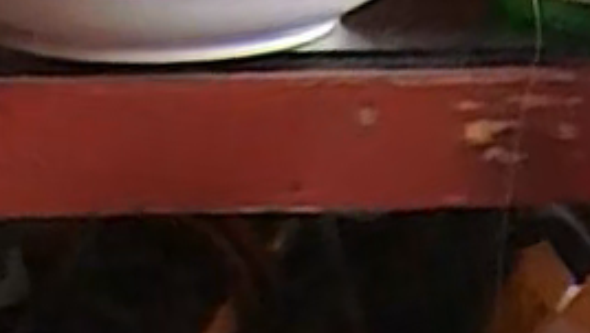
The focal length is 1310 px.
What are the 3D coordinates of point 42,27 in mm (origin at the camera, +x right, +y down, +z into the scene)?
(-79, -44, 407)

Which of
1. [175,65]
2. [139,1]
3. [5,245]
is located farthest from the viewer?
[5,245]

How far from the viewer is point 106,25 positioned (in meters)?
0.395

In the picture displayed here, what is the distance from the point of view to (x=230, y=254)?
0.572m

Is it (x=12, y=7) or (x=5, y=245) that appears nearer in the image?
(x=12, y=7)

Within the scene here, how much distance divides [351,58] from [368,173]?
39mm

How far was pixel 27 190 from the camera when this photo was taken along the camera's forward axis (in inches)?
16.88

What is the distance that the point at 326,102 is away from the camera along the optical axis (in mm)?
436

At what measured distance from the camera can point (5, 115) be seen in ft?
1.421

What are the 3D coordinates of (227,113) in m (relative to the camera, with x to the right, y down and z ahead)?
(-0.023, -0.018, 0.441)

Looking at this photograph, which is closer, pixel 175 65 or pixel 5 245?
pixel 175 65

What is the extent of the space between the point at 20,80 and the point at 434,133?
140 millimetres

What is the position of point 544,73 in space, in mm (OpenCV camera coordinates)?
(84, -31, 452)

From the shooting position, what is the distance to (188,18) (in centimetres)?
39.7

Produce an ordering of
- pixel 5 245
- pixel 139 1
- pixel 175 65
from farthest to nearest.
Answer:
pixel 5 245 → pixel 175 65 → pixel 139 1

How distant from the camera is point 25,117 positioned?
1.437ft

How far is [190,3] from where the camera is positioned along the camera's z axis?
38.8cm

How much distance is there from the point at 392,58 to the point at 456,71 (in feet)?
0.074

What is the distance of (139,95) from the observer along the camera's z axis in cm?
43.7

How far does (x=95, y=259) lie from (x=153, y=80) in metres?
0.180

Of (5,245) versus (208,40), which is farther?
(5,245)

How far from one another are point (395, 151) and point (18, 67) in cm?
13.2

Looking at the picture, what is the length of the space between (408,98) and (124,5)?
108 mm
